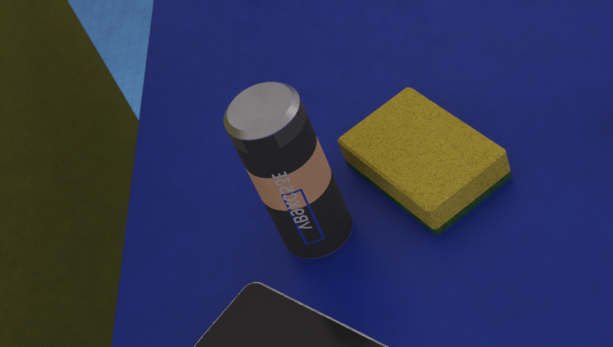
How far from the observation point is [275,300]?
71.1cm

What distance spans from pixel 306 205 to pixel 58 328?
58.2cm

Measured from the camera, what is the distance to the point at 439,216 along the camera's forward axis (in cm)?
70.4

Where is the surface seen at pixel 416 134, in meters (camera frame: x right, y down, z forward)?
(0.081, -0.029, 0.749)

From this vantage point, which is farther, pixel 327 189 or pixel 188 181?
pixel 188 181

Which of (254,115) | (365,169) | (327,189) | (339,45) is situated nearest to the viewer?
(254,115)

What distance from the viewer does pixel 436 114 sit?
75.7 centimetres

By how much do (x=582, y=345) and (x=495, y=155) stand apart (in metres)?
0.152

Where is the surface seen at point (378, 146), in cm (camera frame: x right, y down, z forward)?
(5.3, -2.0, 75.3)

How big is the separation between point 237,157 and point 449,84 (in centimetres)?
18.4

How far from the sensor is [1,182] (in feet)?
3.699

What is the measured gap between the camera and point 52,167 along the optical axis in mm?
1262

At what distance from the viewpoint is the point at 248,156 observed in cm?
66.3

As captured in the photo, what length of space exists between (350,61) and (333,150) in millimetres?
106

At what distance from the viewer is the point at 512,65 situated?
81.1 centimetres

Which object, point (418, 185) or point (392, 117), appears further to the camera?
point (392, 117)

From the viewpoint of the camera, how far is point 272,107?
2.150 feet

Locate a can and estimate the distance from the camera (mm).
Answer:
(288,168), 667 mm
